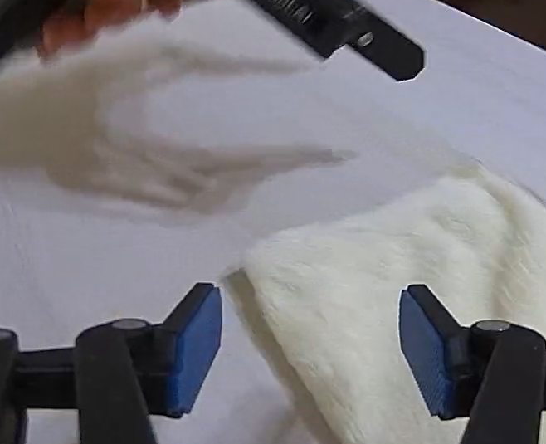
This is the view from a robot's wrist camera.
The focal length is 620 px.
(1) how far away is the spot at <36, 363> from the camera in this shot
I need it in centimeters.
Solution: 8.5 centimeters.
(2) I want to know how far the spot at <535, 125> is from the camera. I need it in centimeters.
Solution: 34.4 centimeters.
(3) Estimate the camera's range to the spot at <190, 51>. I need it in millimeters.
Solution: 428 millimeters.
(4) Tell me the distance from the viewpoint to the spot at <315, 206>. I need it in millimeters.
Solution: 300 millimeters.
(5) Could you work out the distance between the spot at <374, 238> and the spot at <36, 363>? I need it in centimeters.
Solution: 21.3 centimeters.
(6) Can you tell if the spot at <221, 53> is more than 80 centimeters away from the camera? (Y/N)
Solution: N.
